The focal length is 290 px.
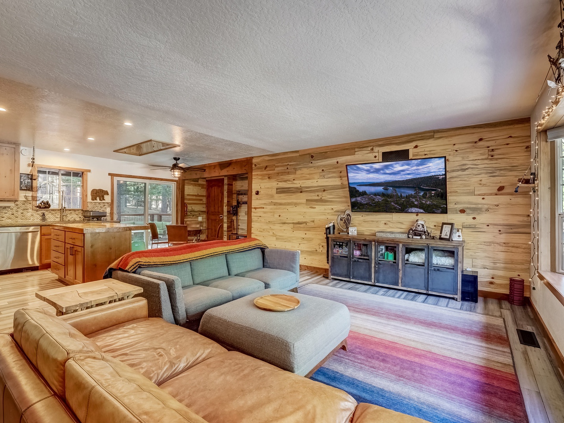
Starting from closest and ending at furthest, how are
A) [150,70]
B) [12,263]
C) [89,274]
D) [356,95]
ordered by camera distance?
[150,70], [356,95], [89,274], [12,263]

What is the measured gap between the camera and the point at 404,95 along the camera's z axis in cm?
308

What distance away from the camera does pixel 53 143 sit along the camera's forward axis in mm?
5446

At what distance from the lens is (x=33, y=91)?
2959 mm

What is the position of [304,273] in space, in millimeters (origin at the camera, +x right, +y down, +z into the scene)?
(421, 1195, 5676)

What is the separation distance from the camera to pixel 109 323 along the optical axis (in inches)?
73.9

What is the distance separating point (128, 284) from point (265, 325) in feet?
3.98

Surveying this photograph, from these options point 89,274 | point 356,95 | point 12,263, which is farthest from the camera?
point 12,263

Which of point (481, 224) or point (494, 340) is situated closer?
point (494, 340)

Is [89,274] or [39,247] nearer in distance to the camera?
[89,274]

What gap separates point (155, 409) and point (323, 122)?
12.6ft

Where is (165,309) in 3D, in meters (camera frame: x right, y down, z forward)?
(-0.91, 0.76, 2.25)

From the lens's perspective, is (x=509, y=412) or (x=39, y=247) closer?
(x=509, y=412)

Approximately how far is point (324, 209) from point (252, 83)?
11.2 feet

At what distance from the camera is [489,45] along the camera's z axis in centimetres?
218

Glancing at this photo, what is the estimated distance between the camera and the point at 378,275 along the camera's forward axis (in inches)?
187

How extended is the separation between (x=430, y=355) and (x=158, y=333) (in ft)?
7.33

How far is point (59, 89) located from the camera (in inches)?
112

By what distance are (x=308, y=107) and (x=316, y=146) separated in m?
2.21

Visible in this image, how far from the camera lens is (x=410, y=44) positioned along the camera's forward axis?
2146 millimetres

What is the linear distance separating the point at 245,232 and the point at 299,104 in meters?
6.58

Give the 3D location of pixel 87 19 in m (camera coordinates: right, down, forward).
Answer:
(-1.21, -1.20, 1.76)

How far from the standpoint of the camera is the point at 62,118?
3.94 metres
